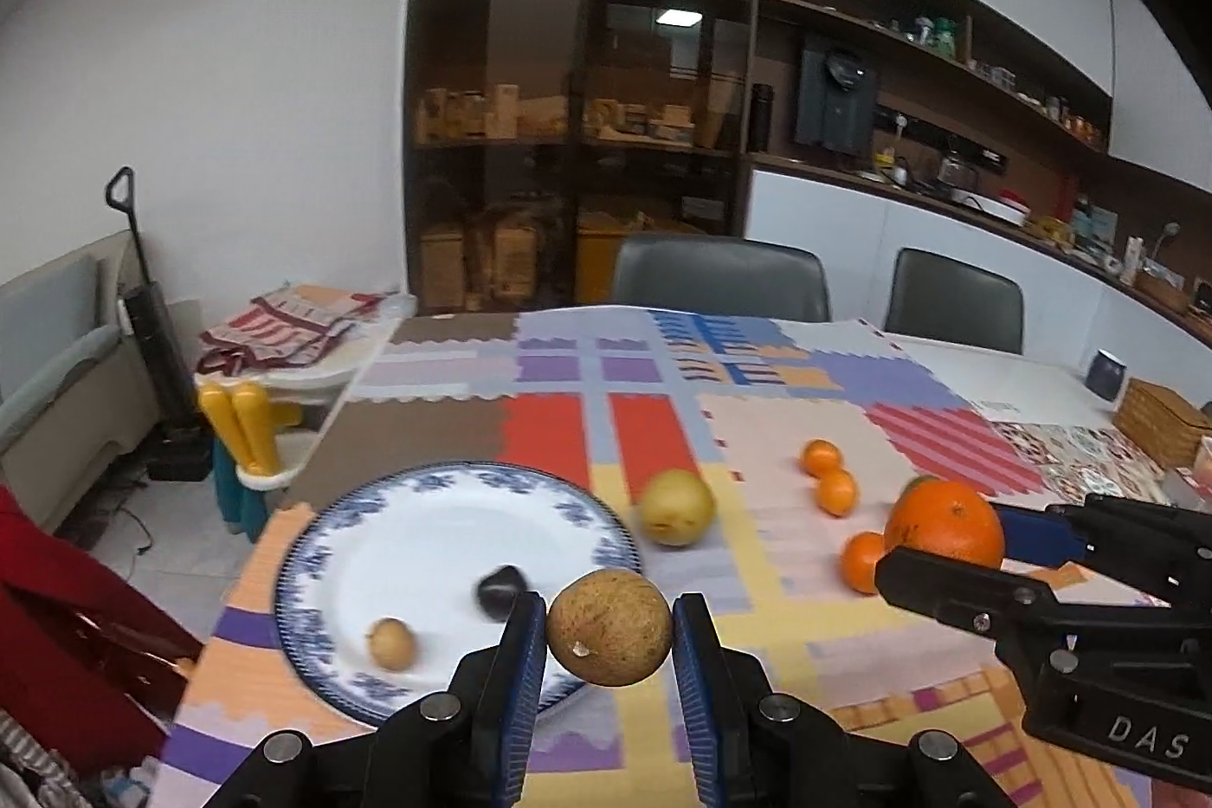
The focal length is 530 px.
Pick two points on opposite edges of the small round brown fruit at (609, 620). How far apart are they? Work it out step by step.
Physical size ≈ 2.7 cm
Edges: (609, 569), (609, 687)
Apparent size = 687 − 569 = 118 px
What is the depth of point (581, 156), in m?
1.132
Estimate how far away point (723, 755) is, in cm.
6.8
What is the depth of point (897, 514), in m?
0.152
